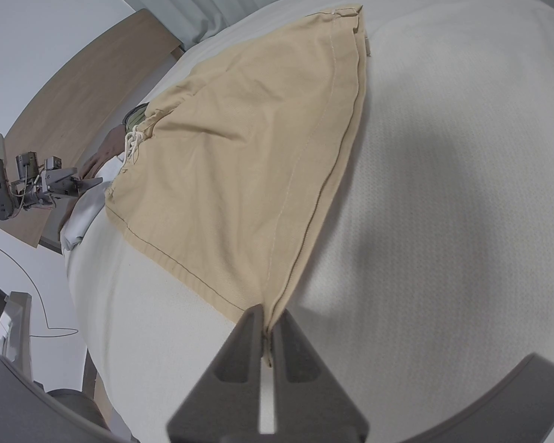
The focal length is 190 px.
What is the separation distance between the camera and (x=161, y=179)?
19.1cm

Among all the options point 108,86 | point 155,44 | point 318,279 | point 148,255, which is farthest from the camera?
point 155,44

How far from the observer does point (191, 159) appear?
178 millimetres

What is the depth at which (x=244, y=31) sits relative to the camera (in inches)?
18.48

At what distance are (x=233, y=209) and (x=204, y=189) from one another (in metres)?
0.04

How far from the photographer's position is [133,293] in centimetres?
16.1

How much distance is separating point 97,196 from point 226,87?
0.43m

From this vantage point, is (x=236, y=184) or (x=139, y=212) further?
(x=139, y=212)

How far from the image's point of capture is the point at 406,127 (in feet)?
0.32

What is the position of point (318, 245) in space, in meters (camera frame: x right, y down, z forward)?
(0.021, 0.012, 0.099)

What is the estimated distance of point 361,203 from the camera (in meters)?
0.10

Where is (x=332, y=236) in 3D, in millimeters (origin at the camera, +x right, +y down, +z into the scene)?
(28, 8, 98)

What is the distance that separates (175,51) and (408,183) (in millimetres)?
1580

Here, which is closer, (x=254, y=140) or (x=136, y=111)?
(x=254, y=140)

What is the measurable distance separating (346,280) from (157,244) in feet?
0.53

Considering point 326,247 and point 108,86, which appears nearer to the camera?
point 326,247

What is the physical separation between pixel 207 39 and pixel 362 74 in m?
1.30

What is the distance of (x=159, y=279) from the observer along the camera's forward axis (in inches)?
5.83

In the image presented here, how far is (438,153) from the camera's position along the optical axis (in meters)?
0.08

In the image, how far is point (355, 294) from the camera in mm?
83

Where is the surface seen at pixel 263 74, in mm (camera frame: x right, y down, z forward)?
(-10, -129, 142)

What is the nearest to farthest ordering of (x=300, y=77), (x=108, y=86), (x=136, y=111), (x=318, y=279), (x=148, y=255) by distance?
1. (x=318, y=279)
2. (x=300, y=77)
3. (x=148, y=255)
4. (x=136, y=111)
5. (x=108, y=86)

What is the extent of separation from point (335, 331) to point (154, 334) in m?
0.14
